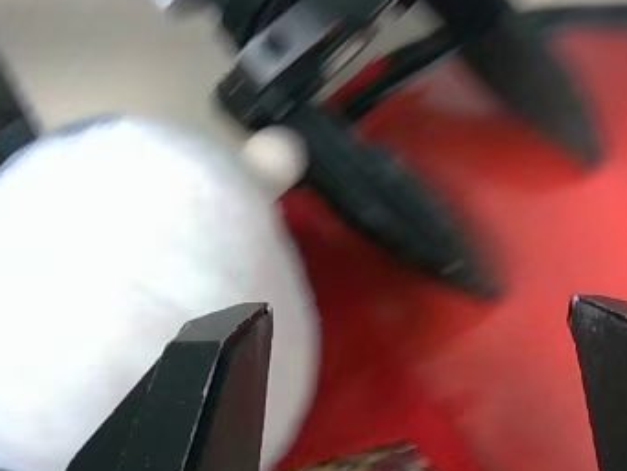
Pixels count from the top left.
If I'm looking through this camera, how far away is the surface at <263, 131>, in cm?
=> Roughly 18.6 centimetres.
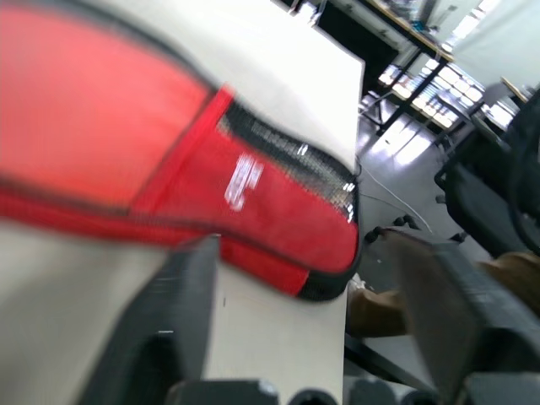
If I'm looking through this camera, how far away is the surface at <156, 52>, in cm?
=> Roughly 21.0 centimetres.
